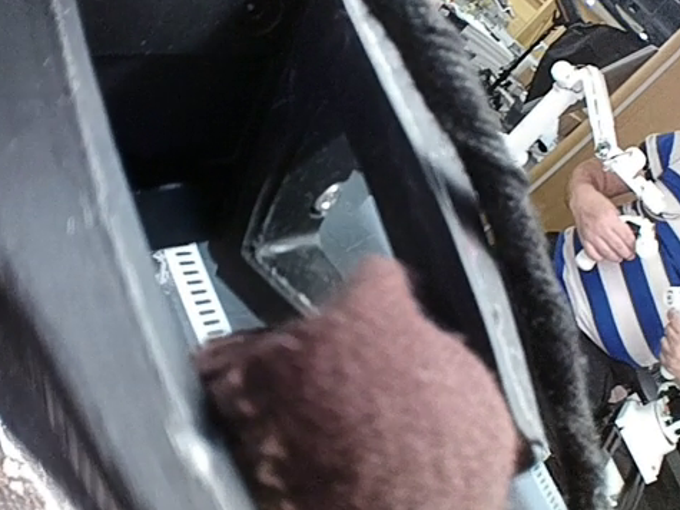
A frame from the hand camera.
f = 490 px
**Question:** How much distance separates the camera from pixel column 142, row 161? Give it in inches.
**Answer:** 3.3 inches

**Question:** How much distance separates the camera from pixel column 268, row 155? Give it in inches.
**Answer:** 3.6 inches

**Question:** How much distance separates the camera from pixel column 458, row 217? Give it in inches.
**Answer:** 2.4 inches

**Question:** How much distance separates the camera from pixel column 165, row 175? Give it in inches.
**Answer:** 3.6 inches

